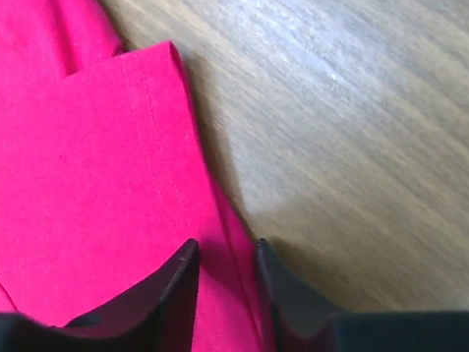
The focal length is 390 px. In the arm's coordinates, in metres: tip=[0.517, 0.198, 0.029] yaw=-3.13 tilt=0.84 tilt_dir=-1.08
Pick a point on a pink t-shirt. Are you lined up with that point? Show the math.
Pink t-shirt: at (67, 177)
Where the gripper would land if it went straight down: (227, 247)
Error right in the picture ≈ -0.087 m
Error up in the picture ≈ 0.024 m
Picture right, in the arm's axes = (cos(yaw), sin(yaw)) = (cos(-3.13), sin(-3.13)) = (-1.000, -0.012)
Picture up, in the arm's axes = (-sin(yaw), cos(yaw)) = (0.012, -1.000)
Move = error right × picture right + error up × picture up = -0.087 × (-1.000, -0.012) + 0.024 × (0.012, -1.000) = (0.087, -0.023) m
Goal = tip + move = (0.517, 0.198) + (0.087, -0.023) = (0.604, 0.175) m
Distance to move = √(0.087² + (-0.023)²) = 0.090 m
Lined up (within 0.02 m)? 0.090 ≥ 0.02, so no
